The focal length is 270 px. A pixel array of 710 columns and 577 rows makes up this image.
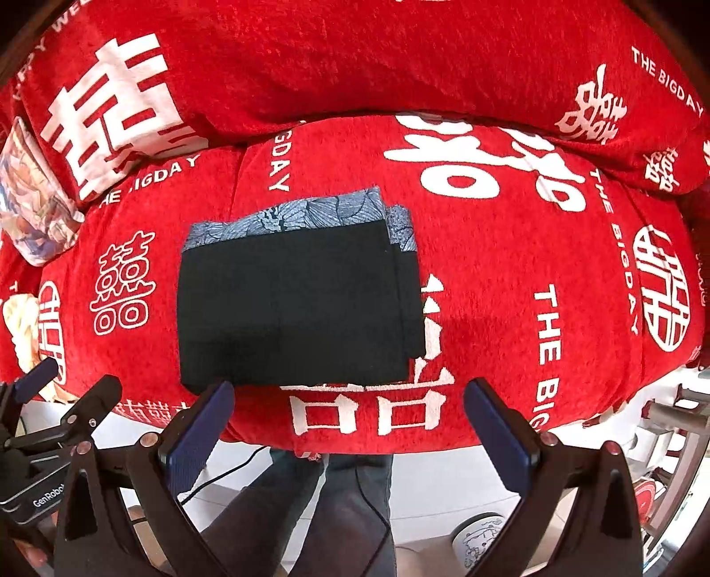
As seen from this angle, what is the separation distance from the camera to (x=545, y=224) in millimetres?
321

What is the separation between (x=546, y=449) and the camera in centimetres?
5.8

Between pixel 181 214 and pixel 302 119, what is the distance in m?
0.26

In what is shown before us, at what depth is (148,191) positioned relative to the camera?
1.276ft

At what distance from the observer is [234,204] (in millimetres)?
392

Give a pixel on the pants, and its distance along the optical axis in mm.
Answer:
(292, 306), 267 mm

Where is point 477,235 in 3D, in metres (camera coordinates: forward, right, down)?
(0.327, 0.170, -0.089)

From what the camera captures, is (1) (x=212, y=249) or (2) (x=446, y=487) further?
(2) (x=446, y=487)

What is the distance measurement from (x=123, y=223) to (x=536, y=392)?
75.7cm

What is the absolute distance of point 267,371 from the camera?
0.882 ft

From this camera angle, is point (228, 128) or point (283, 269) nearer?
point (283, 269)

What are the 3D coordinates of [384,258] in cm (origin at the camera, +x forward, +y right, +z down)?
(25.9, 3.5, -4.2)

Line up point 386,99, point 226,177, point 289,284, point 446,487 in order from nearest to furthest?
1. point 289,284
2. point 386,99
3. point 226,177
4. point 446,487

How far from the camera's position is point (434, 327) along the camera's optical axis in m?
0.32

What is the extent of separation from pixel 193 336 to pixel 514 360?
40.0cm

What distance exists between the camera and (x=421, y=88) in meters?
0.30

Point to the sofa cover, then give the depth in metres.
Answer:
(510, 275), 0.314 metres

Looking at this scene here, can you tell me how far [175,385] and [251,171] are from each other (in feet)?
1.20

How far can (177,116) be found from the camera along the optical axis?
29.2 cm
